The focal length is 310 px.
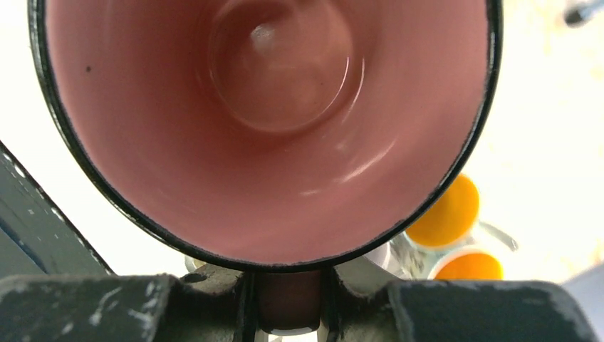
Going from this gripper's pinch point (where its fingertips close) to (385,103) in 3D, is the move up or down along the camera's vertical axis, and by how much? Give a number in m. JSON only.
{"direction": "up", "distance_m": 0.044}

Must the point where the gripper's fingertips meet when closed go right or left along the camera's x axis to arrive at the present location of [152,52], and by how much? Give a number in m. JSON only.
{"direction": "left", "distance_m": 0.043}

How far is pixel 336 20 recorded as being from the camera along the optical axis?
0.137 m

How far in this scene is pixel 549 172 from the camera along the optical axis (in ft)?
1.393

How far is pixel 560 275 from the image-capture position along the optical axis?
0.477 m

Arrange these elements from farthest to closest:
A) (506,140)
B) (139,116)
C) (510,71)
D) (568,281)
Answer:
1. (568,281)
2. (506,140)
3. (510,71)
4. (139,116)

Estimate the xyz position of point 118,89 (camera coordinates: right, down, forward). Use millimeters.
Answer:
(-47, -21, 78)

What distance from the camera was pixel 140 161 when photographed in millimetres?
76

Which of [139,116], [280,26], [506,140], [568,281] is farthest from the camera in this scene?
[568,281]

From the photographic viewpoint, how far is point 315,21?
0.465ft

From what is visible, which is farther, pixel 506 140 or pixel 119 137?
pixel 506 140

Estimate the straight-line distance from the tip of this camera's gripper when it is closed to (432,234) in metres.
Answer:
0.205

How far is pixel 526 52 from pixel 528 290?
1.487ft

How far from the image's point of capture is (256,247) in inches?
3.01

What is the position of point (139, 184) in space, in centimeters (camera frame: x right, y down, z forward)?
(-3.8, 0.3, 7.1)

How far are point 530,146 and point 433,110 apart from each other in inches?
16.92

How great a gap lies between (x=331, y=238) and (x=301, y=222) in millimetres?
11

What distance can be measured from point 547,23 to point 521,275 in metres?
0.356

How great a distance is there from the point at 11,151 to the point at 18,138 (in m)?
0.018

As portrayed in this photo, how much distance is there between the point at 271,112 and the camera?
146mm

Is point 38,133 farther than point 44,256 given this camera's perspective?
No

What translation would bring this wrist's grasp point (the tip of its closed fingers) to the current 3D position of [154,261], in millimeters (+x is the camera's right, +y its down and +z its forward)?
(-190, 95, 253)

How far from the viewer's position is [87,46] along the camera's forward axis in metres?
0.067

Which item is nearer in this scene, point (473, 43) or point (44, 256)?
point (473, 43)

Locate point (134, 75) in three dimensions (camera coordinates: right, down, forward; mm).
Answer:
(-47, -27, 85)

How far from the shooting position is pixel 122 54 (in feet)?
0.263

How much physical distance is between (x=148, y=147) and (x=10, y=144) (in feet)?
1.283
